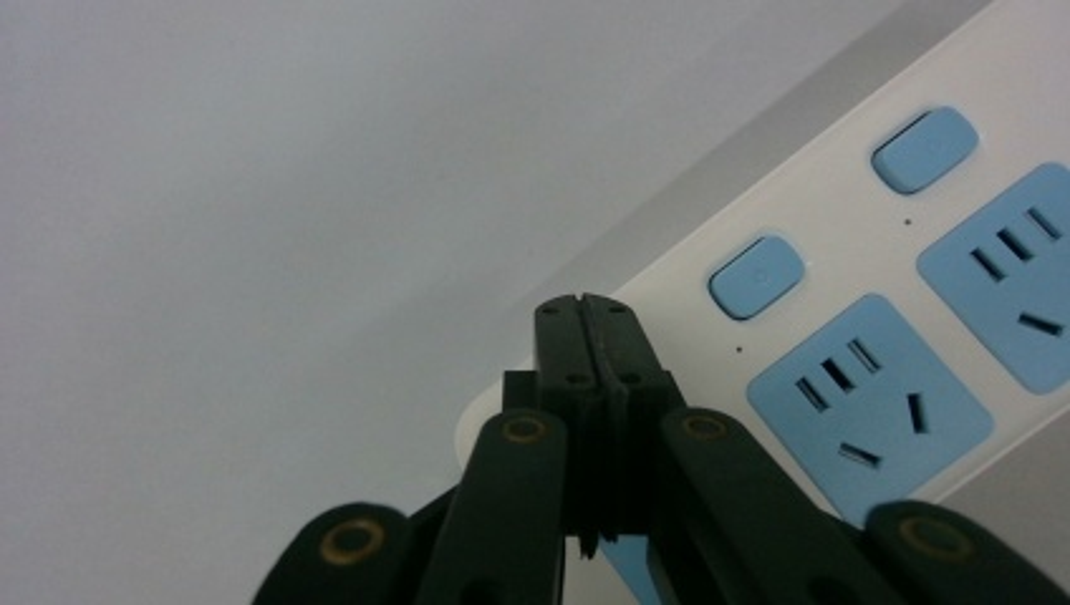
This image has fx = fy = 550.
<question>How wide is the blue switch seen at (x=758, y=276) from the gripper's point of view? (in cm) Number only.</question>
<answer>1.1</answer>
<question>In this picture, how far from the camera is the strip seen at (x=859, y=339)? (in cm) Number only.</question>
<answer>10.9</answer>
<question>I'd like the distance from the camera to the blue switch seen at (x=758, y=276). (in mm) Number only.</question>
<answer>112</answer>
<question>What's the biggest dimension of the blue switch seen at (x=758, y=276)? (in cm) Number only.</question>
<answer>1.9</answer>
